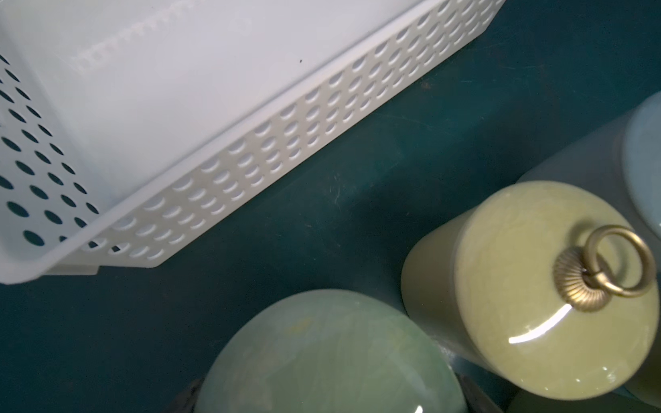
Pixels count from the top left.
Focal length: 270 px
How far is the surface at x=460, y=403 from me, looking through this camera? 7 cm
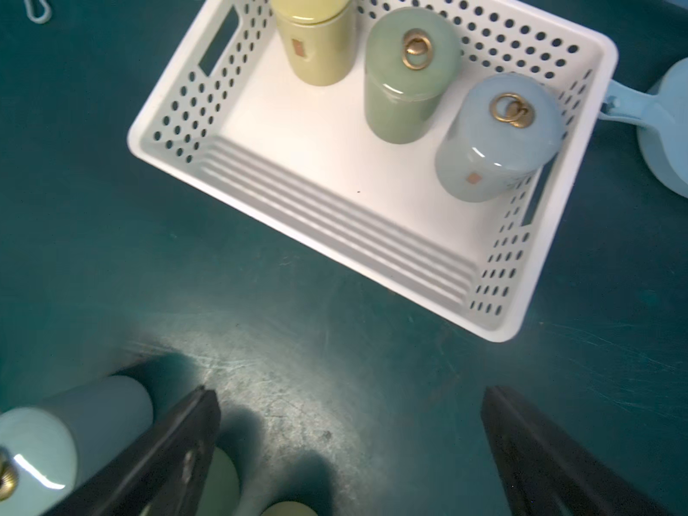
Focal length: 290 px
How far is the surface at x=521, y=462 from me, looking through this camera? 7 cm
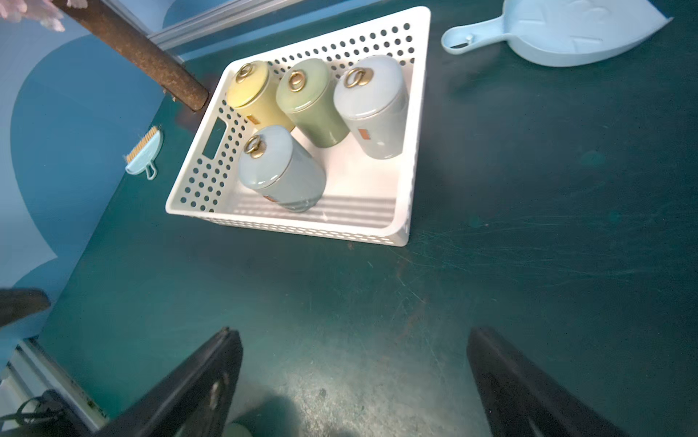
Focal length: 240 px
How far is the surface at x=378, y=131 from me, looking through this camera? 28 cm
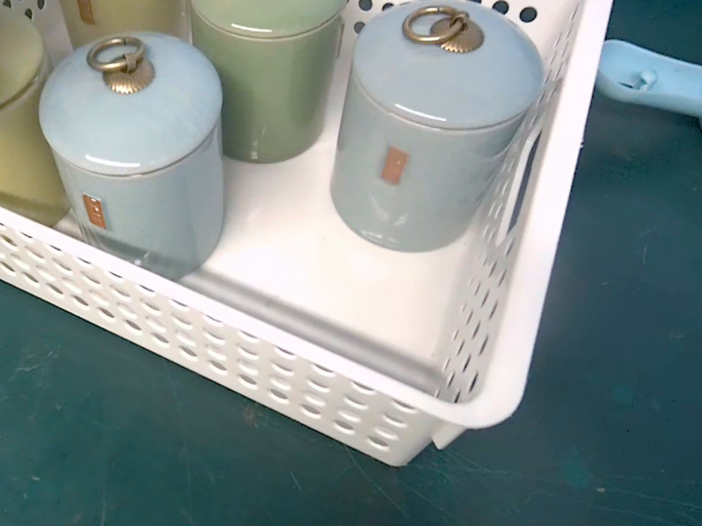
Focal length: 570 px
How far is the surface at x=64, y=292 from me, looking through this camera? 25 cm
